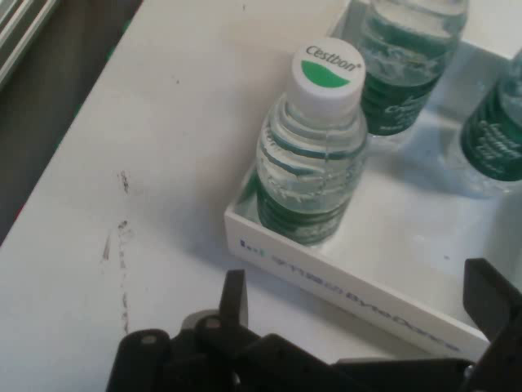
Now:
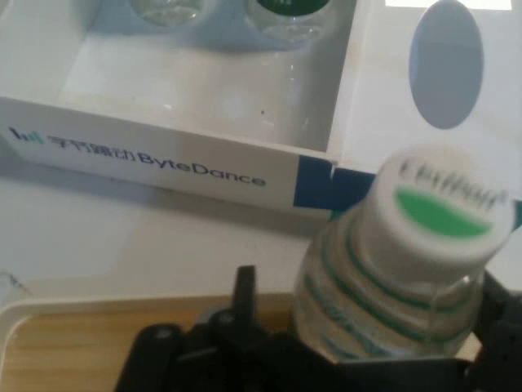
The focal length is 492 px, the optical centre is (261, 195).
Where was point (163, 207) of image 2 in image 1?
[345, 330]
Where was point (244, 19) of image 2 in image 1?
[439, 157]
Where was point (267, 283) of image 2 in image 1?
out of view
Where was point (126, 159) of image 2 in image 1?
[332, 289]
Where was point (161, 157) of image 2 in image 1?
[369, 302]
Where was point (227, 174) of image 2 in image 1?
[424, 331]
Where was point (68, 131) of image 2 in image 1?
[296, 261]
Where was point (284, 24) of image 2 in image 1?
[486, 182]
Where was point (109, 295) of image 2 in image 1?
out of view
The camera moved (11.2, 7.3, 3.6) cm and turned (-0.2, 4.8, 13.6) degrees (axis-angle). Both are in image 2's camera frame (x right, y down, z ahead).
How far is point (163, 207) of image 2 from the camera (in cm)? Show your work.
In image 1: (345, 330)
Lens distortion: small
Corrected for the turn = (345, 330) rotated by (0.2, -4.8, -13.6) degrees = (332, 308)
Parallax in x = 332 − 163 = 169 px
Pixels from centre = 332 − 261 = 71 px
Depth = (focal length × move right − pixels from centre × move ahead) / parallax = (492 × 11.2 − 71 × 3.6) / 169 = (5510.4 − 255.6) / 169 = 5254.8 / 169 = 31.1 cm
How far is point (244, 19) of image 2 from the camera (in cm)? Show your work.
In image 1: (439, 157)
Lens distortion: small
Corrected for the turn = (439, 157) rotated by (0.2, -4.8, -13.6) degrees = (380, 121)
Parallax in x = 380 − 244 = 136 px
Pixels from centre = 380 − 261 = 119 px
Depth = (focal length × move right − pixels from centre × move ahead) / parallax = (492 × 11.2 − 119 × 3.6) / 136 = (5510.4 − 428.4) / 136 = 5082 / 136 = 37.4 cm
